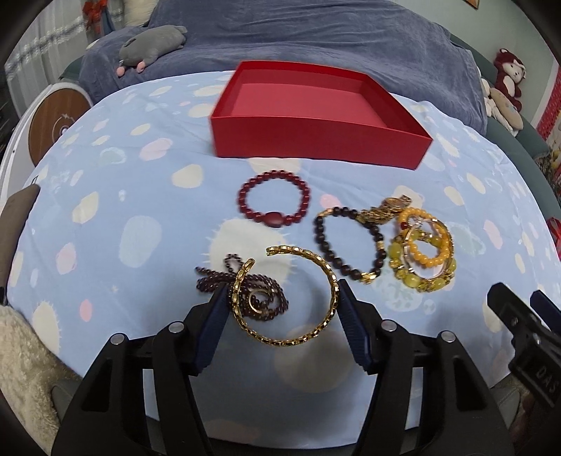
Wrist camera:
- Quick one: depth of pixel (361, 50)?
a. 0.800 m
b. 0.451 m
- a. 0.800 m
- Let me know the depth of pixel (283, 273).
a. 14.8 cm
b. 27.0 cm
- a. 14.8 cm
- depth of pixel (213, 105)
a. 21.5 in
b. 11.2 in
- b. 11.2 in
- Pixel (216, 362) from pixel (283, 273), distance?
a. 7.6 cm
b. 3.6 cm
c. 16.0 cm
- a. 7.6 cm
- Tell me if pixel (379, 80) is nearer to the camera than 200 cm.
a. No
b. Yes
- b. Yes
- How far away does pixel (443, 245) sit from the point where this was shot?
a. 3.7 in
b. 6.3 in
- b. 6.3 in
